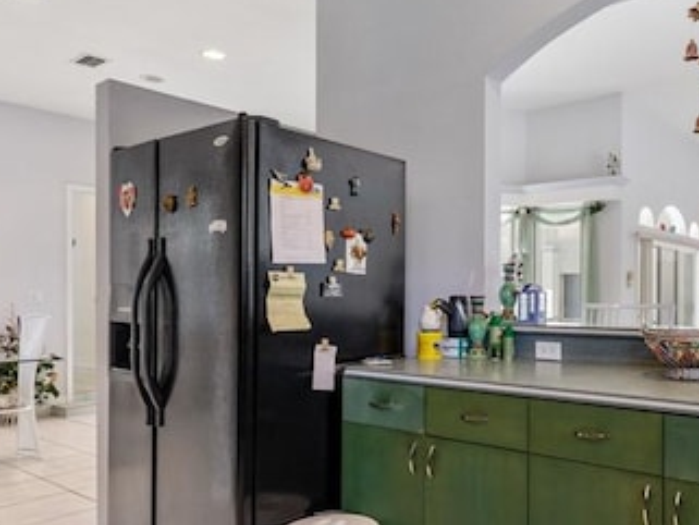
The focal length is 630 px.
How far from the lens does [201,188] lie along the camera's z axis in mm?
2410

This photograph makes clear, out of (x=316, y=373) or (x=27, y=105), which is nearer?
(x=316, y=373)

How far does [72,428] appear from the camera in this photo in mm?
6313

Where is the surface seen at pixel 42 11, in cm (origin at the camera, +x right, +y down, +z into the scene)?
(-188, -158, 465)

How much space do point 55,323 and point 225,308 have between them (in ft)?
17.2

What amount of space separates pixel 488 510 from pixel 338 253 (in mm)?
1115

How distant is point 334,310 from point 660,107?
483cm

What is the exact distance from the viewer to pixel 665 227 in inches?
242

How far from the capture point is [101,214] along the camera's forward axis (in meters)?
3.05

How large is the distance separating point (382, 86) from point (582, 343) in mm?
1624

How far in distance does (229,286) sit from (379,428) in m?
0.71

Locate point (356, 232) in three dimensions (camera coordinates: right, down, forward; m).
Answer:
(0.05, -0.12, 2.58)

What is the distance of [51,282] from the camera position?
6.98 m

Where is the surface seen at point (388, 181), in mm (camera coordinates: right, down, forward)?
(188, -343, 2767)

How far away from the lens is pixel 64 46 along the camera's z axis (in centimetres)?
523

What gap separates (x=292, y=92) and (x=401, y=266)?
12.2ft

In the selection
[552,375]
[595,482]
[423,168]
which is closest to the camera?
[595,482]

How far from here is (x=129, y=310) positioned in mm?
2747

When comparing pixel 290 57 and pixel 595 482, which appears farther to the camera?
pixel 290 57

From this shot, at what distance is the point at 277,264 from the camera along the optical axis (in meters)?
2.30

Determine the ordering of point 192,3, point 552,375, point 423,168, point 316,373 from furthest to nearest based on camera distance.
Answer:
point 192,3, point 423,168, point 316,373, point 552,375

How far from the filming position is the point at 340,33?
3.44m

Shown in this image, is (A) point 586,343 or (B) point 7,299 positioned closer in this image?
(A) point 586,343
